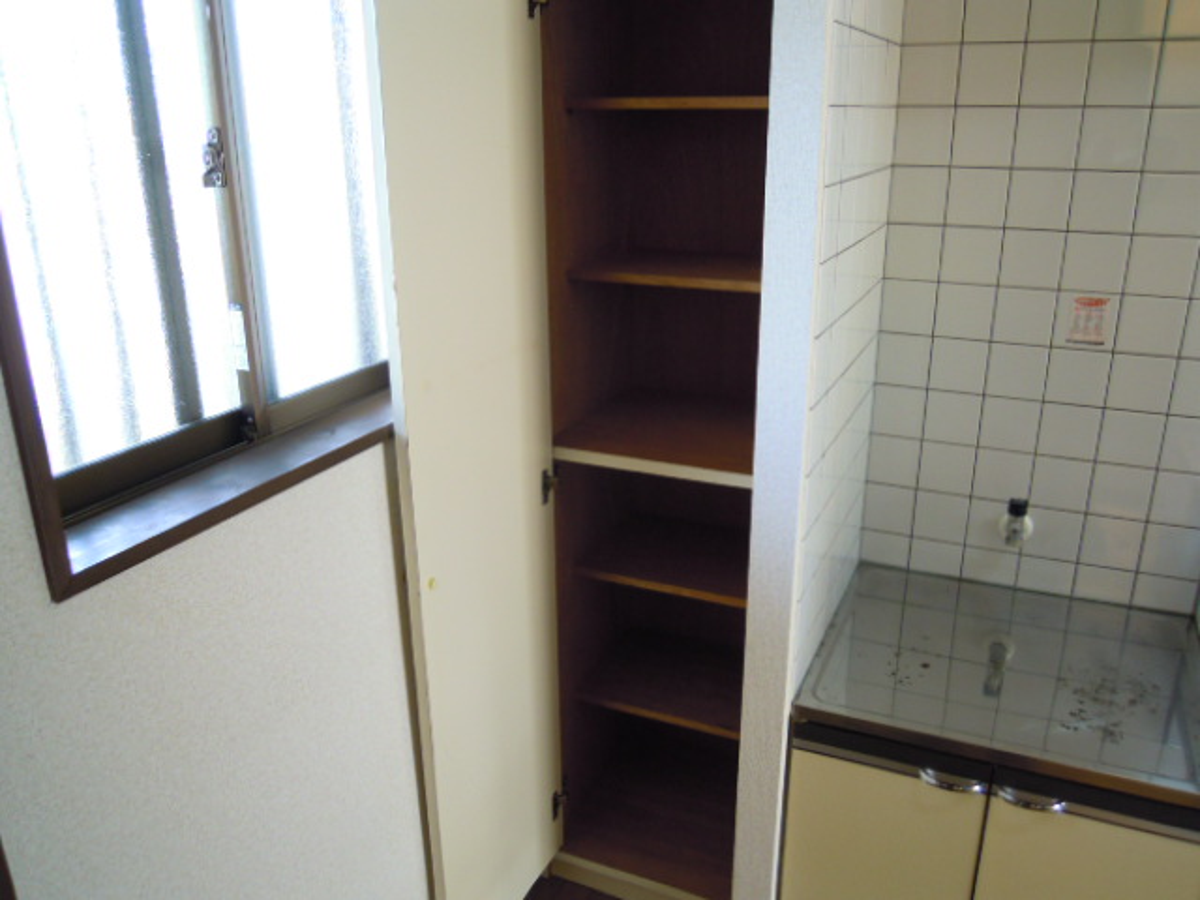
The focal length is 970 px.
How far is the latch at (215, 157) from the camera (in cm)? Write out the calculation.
Edge pixels: (214, 127), (214, 188)
Real size ≈ 6.8 cm
Size in the image = 188 - 127 = 61 px
Distance = focal length · real size / size in the image = 970 · 6.8 / 61 = 108.1 cm
